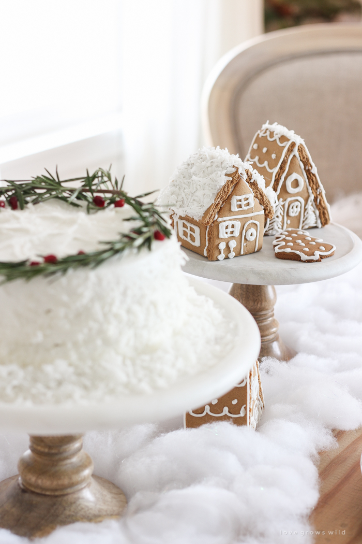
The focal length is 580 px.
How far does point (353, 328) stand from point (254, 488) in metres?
0.48

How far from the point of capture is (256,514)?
0.62 metres

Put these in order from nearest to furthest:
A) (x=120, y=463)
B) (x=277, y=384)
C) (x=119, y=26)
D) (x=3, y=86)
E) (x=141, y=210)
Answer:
(x=141, y=210), (x=120, y=463), (x=277, y=384), (x=3, y=86), (x=119, y=26)

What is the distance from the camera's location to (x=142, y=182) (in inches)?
82.5

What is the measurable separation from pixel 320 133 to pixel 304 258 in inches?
47.4

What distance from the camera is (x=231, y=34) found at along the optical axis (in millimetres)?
2318

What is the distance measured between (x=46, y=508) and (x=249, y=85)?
149cm

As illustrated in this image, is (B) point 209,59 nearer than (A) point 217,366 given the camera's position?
No

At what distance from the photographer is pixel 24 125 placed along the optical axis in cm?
172

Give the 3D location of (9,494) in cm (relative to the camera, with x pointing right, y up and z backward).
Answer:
(-20, -26, -66)

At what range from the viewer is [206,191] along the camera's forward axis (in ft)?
2.77

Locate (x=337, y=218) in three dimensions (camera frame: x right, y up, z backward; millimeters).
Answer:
(460, 156, -1692)

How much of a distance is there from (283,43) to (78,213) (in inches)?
57.0

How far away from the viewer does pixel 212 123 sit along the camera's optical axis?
173cm

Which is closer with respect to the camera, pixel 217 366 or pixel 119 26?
pixel 217 366

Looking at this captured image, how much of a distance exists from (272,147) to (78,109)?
1112 mm

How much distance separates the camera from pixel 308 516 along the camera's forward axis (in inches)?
24.8

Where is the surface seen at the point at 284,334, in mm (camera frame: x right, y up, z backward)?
(194, -116, -1076)

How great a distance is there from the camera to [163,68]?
2.04 metres

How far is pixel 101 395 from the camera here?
49cm

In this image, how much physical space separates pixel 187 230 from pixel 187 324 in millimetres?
315

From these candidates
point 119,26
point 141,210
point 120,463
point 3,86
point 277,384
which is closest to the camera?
point 141,210

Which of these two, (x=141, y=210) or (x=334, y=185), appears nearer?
(x=141, y=210)
